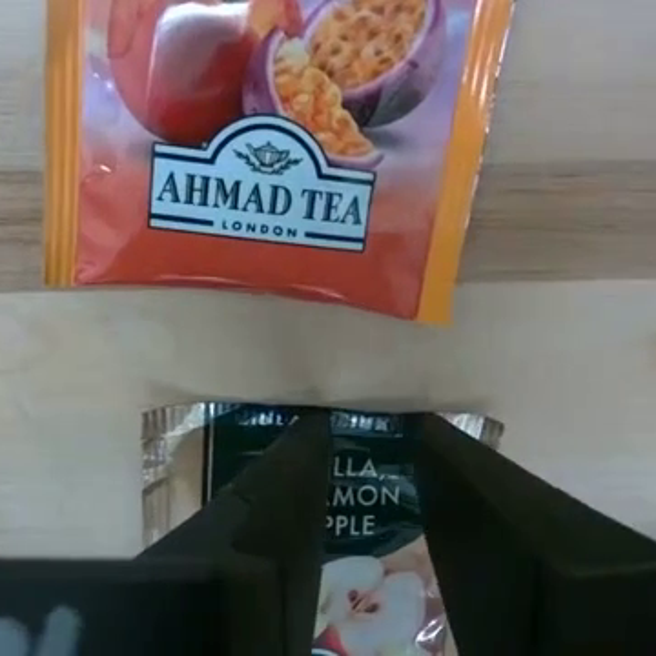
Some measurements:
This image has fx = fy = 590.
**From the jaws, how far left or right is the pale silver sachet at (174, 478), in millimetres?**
36 mm left

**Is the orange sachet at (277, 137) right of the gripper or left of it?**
left

